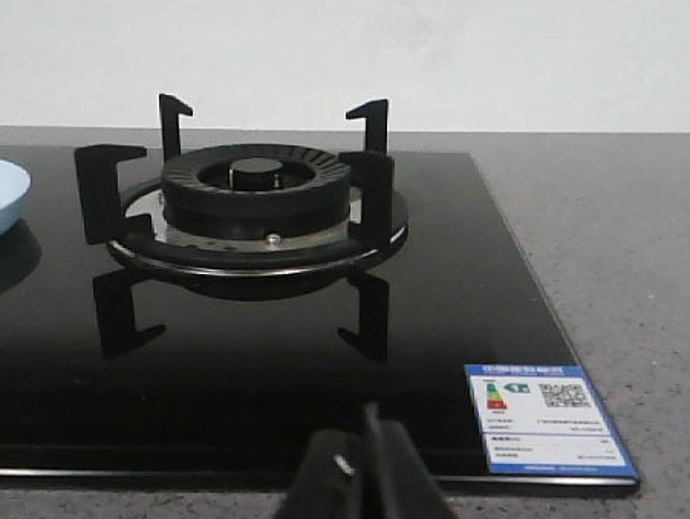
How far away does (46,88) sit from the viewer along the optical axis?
2.314 feet

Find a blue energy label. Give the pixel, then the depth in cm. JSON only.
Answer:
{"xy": [546, 421], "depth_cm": 26.2}

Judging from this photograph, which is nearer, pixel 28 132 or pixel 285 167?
pixel 285 167

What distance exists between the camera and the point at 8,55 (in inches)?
27.28

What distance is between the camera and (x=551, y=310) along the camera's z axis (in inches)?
13.65

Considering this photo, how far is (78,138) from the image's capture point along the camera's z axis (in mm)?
678

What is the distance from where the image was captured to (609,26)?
2.238ft

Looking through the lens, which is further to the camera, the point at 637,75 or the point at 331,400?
the point at 637,75

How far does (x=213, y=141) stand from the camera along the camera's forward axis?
2.214 ft

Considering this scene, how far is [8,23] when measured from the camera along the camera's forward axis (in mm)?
681

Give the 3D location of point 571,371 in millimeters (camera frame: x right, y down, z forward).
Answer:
(88, 44, 294)

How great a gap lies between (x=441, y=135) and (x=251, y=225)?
357 millimetres

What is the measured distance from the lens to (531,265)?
410 millimetres

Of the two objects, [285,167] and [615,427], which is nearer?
[615,427]

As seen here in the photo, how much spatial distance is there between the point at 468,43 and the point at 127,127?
32.7cm

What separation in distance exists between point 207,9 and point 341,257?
382mm

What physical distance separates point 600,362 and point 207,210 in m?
0.210

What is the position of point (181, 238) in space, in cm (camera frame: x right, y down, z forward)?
(-8.7, -1.1, 40.0)
